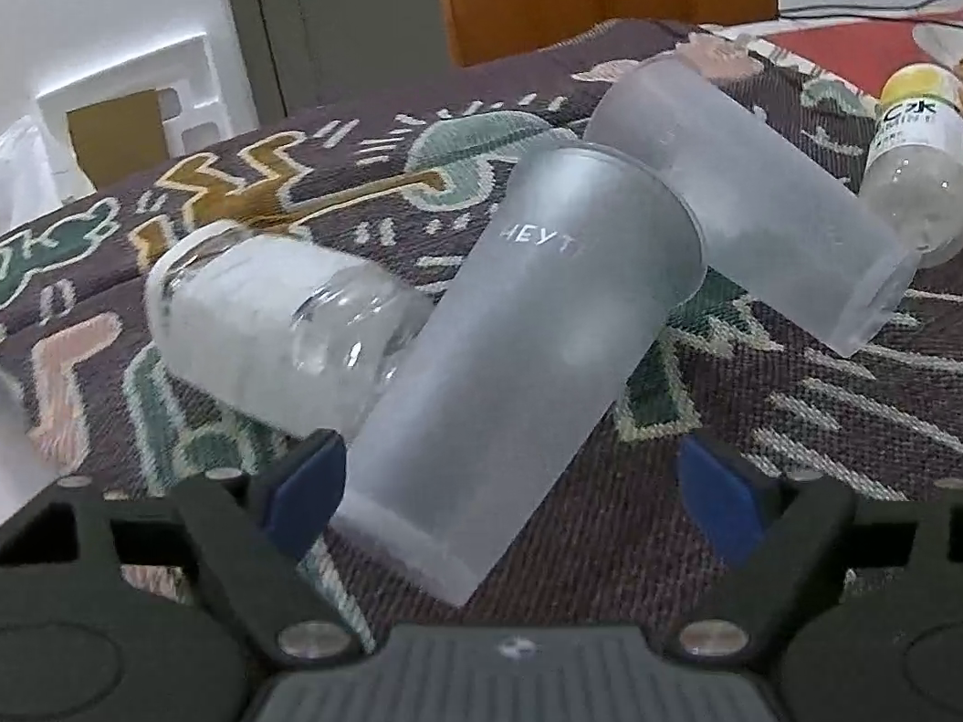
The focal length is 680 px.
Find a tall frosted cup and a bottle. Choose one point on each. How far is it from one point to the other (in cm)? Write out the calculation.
Tall frosted cup: pixel (569, 284), depth ≈ 21.6 cm
Bottle: pixel (919, 185), depth ≈ 27.3 cm
Offset across the image ≈ 17.6 cm
Depth offset = 27.3 − 21.6 = 5.7 cm
Total distance = √(offset across the image² + depth offset²) = √(17.6² + 5.7²) = 18.5 cm
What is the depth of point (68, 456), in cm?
24.3
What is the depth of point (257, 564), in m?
0.072
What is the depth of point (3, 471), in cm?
16.4
